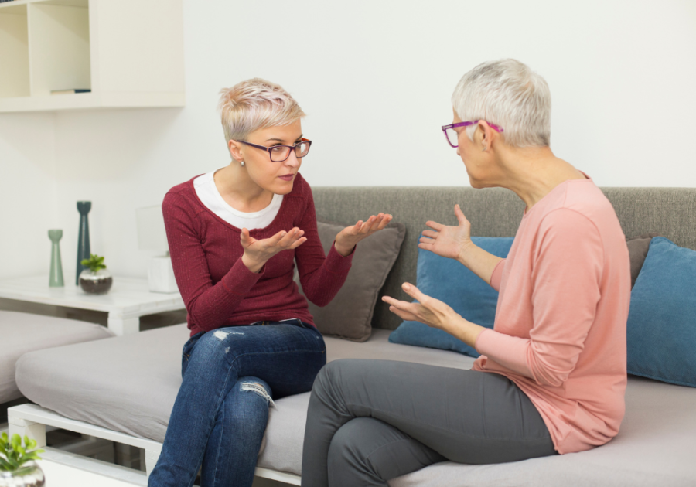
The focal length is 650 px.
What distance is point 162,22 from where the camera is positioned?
118 inches

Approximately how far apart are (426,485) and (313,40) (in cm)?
196

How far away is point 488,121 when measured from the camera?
131 centimetres

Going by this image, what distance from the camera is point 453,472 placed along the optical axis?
131 centimetres

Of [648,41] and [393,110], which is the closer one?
[648,41]

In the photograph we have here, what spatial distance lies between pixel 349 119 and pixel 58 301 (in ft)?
4.82

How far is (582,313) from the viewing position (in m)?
1.14

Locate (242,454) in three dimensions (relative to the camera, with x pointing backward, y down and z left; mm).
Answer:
(-1538, 502, 251)

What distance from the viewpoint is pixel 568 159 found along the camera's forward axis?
2.20m

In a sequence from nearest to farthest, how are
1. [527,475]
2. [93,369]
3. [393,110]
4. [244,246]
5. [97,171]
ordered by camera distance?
[527,475] < [244,246] < [93,369] < [393,110] < [97,171]

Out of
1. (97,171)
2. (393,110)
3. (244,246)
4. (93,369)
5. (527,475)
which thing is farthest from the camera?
(97,171)

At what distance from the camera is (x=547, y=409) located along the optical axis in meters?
1.24

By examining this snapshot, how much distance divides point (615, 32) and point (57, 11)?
252 cm

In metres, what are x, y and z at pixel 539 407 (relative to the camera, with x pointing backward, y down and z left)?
(-1.25, 0.32, -0.37)

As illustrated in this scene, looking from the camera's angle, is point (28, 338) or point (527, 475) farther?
point (28, 338)

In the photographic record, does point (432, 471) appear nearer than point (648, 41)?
Yes

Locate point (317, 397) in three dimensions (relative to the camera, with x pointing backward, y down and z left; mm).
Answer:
(-1382, 330, 65)

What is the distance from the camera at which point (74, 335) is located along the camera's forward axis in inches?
96.2

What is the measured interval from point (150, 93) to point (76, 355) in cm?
137

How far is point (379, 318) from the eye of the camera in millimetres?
2443

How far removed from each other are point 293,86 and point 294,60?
0.36ft

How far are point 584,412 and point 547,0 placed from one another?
1.48 metres

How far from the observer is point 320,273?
190 cm
